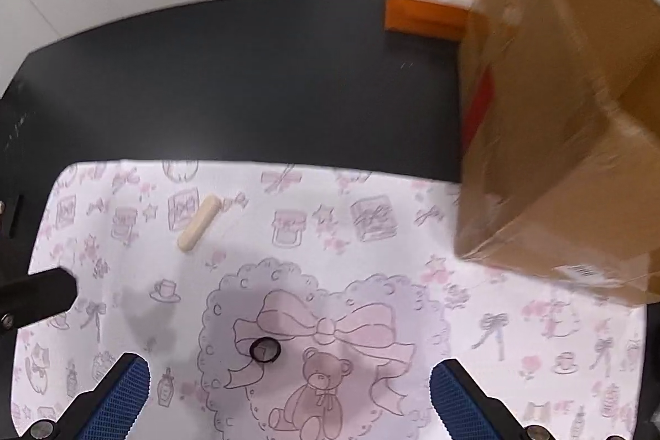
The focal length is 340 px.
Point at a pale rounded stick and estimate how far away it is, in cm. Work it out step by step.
Location: (211, 204)
Endpoints: (180, 249), (217, 196)
Apparent size = √((217 − 180)² + (249 − 196)²) = 65 px
Physical size ≈ 6.4 cm
Depth = focal length × physical size / apparent size = 340 × 6.4 / 65 = 33.5 cm
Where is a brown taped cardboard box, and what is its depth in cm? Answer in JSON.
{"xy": [568, 149], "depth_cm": 11.1}
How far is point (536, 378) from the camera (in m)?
0.249
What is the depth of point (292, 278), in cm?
30.8
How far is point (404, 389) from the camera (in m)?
0.270
